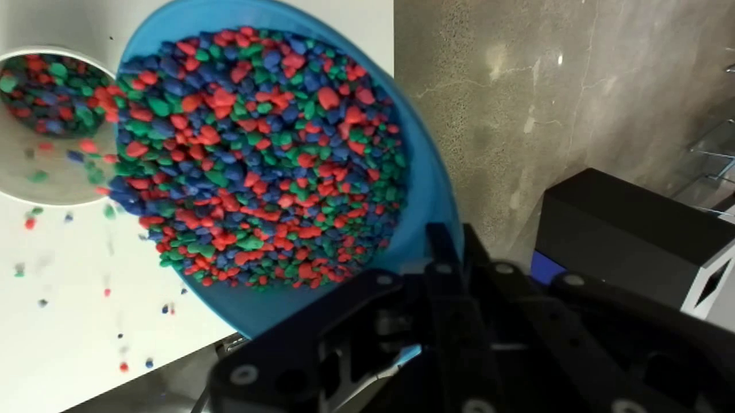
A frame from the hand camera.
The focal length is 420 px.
### Which would the camera see as farther away: pixel (516, 295) or pixel (465, 139)?
pixel (465, 139)

### Which would the camera see as farther away: pixel (162, 26) or pixel (45, 371)?
pixel (45, 371)

### Which would the camera see as farther away: pixel (644, 129) or pixel (577, 329)?
pixel (644, 129)

